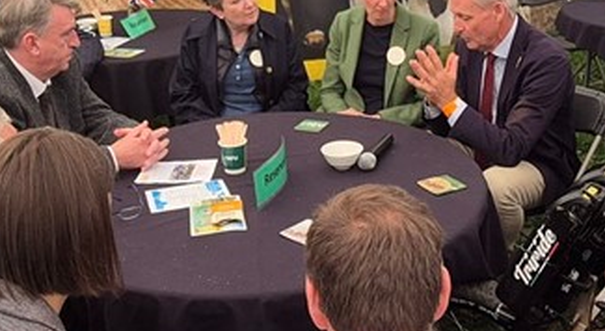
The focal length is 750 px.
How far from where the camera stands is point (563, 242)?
96.7 inches

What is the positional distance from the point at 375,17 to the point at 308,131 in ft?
3.72

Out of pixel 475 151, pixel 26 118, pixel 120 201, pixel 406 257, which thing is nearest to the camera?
pixel 406 257

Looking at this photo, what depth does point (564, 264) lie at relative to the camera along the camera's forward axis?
2526 mm

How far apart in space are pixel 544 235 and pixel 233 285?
1069 millimetres

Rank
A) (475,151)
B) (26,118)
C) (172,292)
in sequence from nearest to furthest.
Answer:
(172,292)
(26,118)
(475,151)

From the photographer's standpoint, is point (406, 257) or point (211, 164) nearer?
point (406, 257)

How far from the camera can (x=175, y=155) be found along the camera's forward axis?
3252 mm

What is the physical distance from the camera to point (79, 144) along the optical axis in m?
1.70

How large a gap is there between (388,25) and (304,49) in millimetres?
2932

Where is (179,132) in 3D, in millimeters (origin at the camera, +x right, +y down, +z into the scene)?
(-557, -155, 3501)

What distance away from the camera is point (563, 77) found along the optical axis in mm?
3417

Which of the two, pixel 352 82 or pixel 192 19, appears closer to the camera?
pixel 352 82

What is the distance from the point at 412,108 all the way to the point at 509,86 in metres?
0.63

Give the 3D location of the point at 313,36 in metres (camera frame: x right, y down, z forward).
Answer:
(0.12, -1.24, 7.09)

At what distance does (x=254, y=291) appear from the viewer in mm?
2197

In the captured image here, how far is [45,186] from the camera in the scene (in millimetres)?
1588

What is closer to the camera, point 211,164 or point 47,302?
point 47,302

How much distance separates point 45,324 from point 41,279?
0.29 ft

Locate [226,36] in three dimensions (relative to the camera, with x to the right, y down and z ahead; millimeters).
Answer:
(-426, -744, 4291)

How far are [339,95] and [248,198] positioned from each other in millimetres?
1815

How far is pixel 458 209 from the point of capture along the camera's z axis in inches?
102

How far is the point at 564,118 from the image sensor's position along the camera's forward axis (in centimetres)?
359
